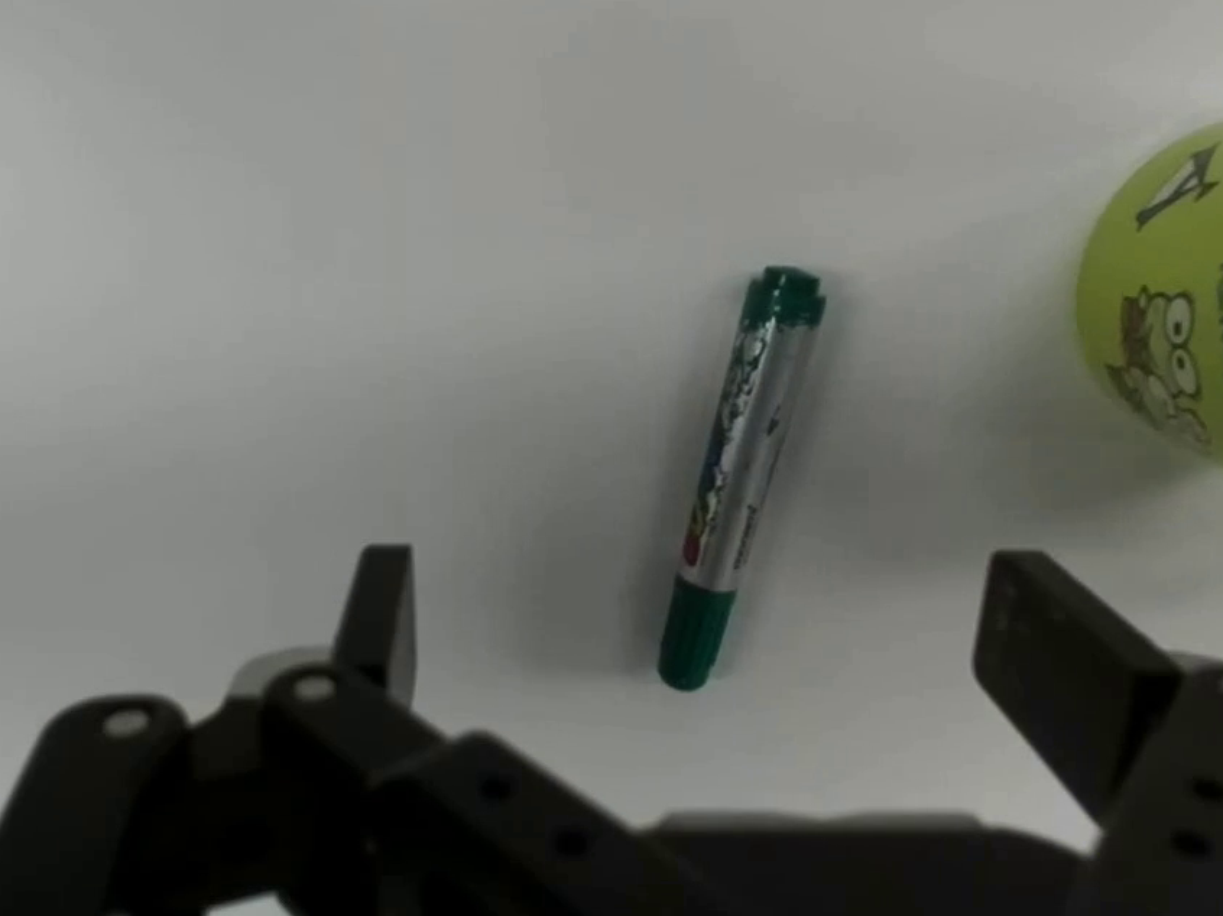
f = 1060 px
How wide does the marker measure? [centimetres]
It measures about 1.9 centimeters.
Estimate the actual length of the marker. [centimetres]
Somewhere around 12.0 centimeters.
Estimate depth: the marker. [centimetres]
I'd estimate 27.5 centimeters.
